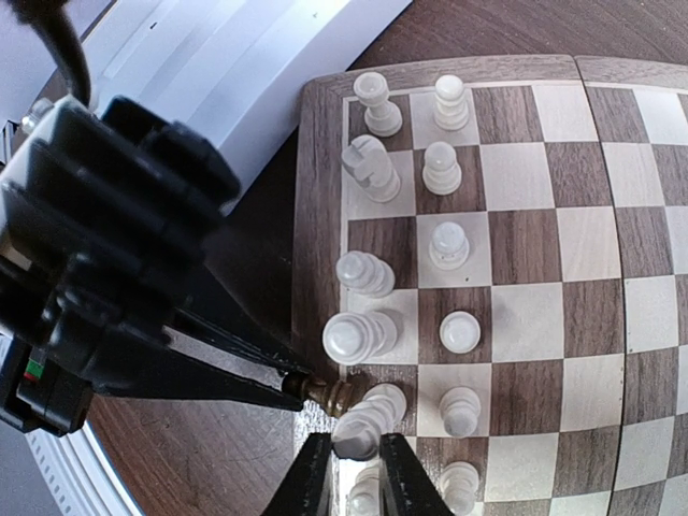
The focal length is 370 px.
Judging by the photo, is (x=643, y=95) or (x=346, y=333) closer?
(x=346, y=333)

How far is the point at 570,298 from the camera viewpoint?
126mm

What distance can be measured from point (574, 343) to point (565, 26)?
189 millimetres

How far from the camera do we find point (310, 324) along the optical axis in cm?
15.6

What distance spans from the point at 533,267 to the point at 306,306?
3.81 inches

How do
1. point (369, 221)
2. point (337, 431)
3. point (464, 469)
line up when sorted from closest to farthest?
point (337, 431), point (464, 469), point (369, 221)

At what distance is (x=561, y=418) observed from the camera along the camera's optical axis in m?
0.118

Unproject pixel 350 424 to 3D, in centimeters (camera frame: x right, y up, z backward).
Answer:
(0.0, -4.8, -9.7)

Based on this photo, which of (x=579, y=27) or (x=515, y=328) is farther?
(x=579, y=27)

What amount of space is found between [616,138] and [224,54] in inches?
9.41

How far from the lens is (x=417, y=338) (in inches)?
5.58

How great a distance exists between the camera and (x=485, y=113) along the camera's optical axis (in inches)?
5.86

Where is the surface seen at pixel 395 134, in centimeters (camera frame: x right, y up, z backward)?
(2.1, 5.5, -15.9)

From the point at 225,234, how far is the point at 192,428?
0.119 metres

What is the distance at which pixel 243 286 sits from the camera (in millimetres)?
195

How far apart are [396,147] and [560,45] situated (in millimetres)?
131

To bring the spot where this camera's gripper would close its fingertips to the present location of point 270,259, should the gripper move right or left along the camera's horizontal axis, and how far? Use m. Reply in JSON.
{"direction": "left", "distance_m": 0.044}

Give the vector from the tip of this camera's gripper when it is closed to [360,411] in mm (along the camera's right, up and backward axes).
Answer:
(2, 6, -14)

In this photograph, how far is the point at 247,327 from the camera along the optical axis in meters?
0.122

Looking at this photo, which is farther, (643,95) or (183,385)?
(643,95)

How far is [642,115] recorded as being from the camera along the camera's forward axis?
0.415ft

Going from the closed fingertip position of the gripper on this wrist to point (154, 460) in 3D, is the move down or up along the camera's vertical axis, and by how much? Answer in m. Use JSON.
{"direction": "down", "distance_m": 0.083}

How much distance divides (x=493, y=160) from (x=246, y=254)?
136 millimetres

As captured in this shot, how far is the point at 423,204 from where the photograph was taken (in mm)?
150

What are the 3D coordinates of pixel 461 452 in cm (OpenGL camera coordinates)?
(4.5, -7.9, -12.8)

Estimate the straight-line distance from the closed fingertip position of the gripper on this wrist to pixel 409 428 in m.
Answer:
0.052

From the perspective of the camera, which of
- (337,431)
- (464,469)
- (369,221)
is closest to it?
(337,431)
